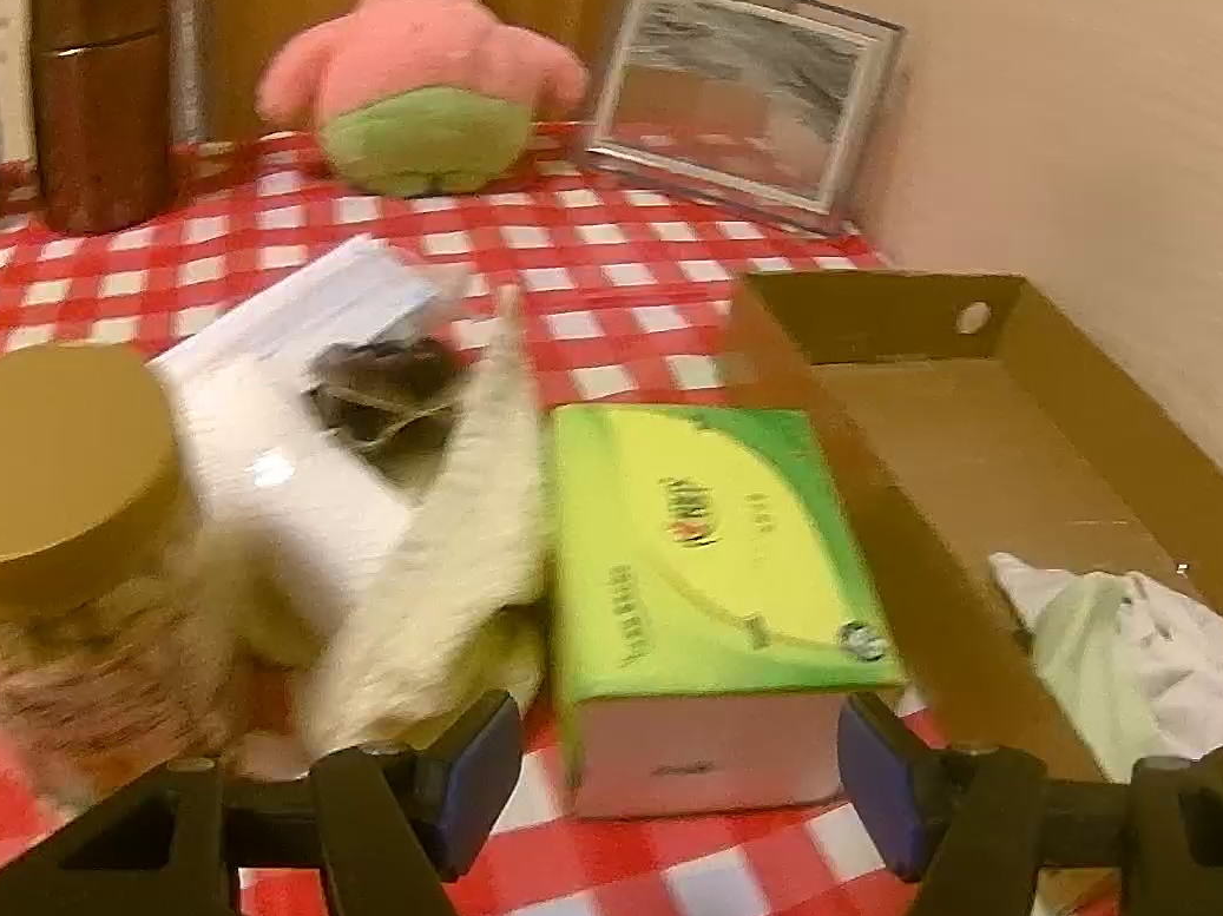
How far does the jar at (100, 1) lie from the point of view of this shot?

406 millimeters.

Looking at this photo, what's the depth of the tissue box at (716, 603)?

256 millimeters.

Actual length of the tissue box at (716, 603), please.

143 millimeters.

Find the true width of the tissue box at (716, 603).

100 millimeters.

